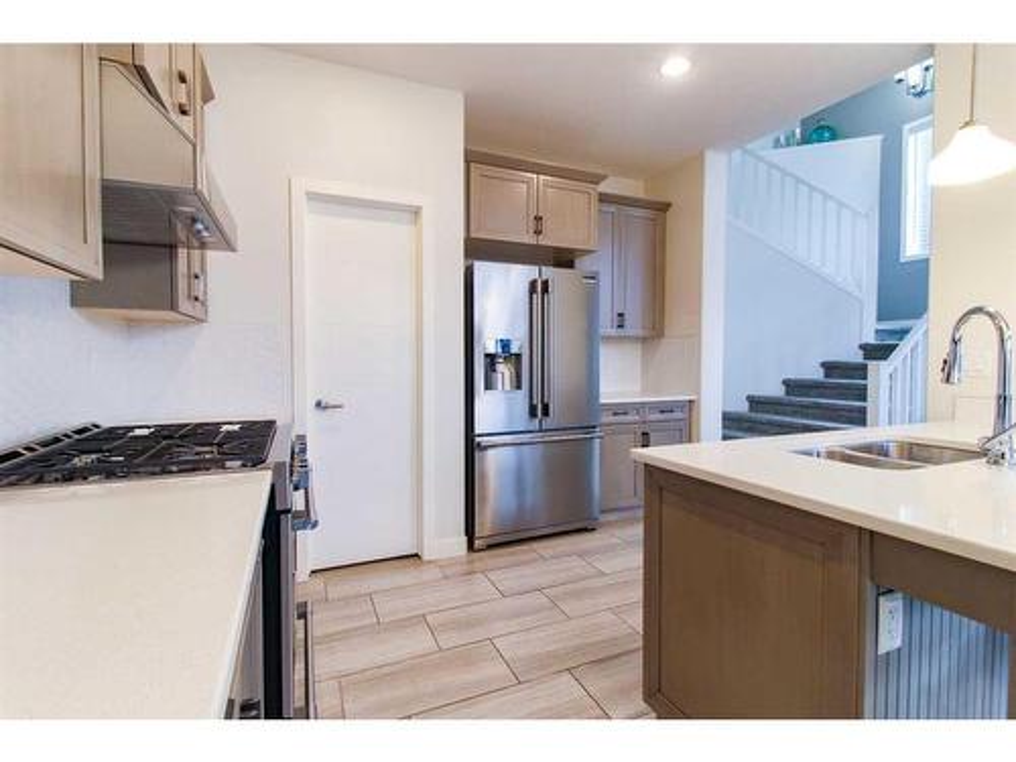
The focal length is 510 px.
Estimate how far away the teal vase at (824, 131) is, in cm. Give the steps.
Edges: (808, 133), (837, 133)
Real size: about 38.4 cm
Size in pixels = 837 - 808 = 29 px
Depth = focal length * real size / size in pixels = 510 * 38.4 / 29 = 675.3 cm
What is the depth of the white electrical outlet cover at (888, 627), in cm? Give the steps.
Edges: (890, 591), (890, 653)
Real size: about 12.7 cm
Size in pixels = 653 - 591 = 62 px
Depth = focal length * real size / size in pixels = 510 * 12.7 / 62 = 104.5 cm
